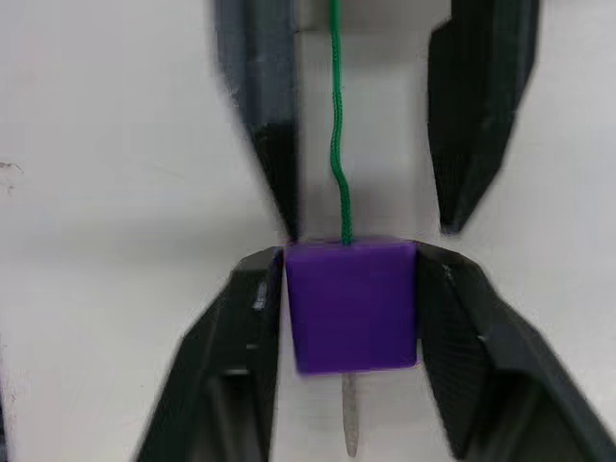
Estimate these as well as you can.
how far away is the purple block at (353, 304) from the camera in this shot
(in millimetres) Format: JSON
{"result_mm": 85}
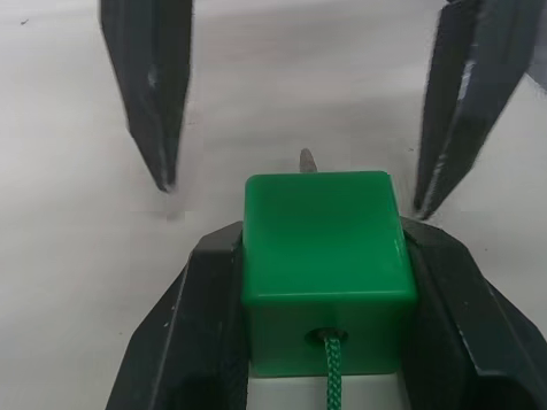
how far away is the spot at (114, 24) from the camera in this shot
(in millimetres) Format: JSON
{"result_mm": 88}
